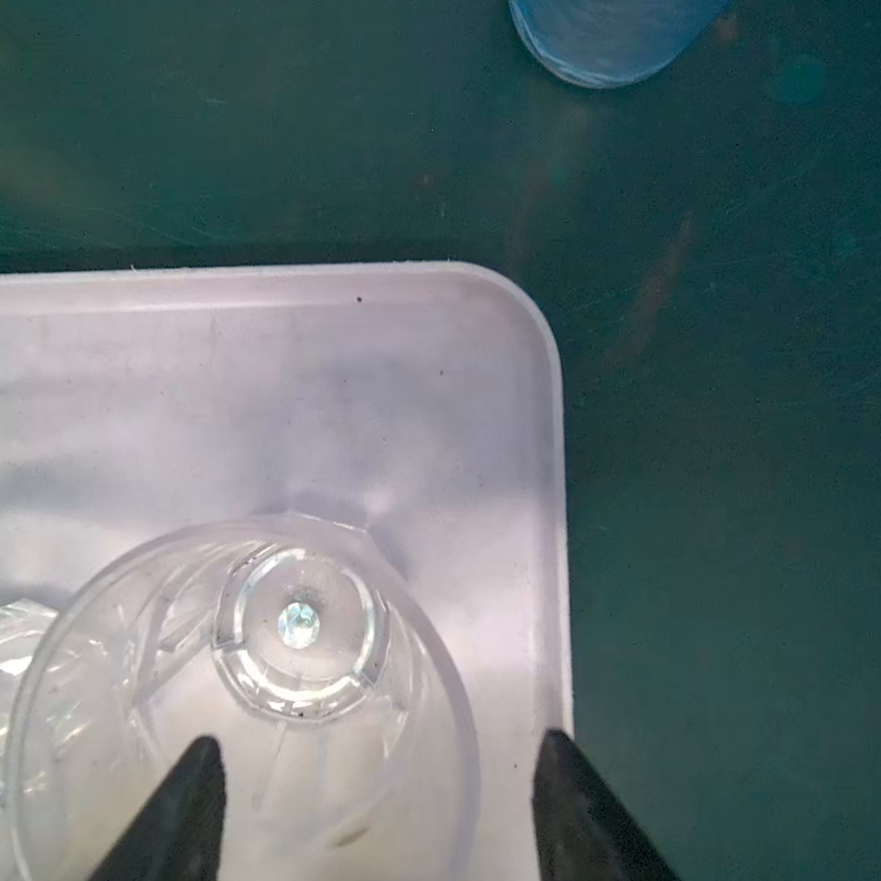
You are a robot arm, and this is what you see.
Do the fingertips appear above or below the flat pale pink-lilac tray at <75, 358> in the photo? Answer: below
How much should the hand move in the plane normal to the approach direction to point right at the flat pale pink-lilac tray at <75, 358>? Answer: 97 mm to the left and 26 mm up
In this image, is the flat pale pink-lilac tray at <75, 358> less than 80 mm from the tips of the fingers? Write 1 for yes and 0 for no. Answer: 0
